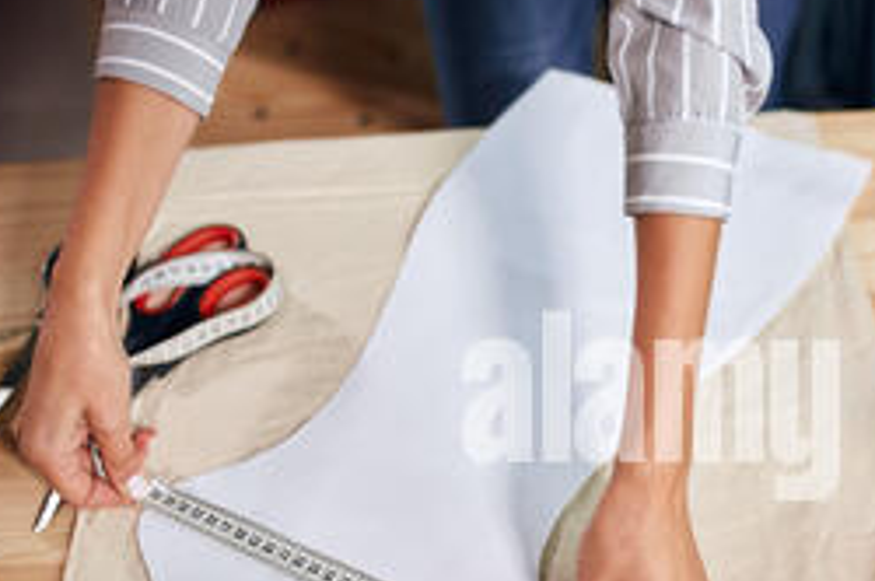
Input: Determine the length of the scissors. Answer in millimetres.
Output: Roughly 272 mm
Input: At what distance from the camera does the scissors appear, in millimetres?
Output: Roughly 1243 mm
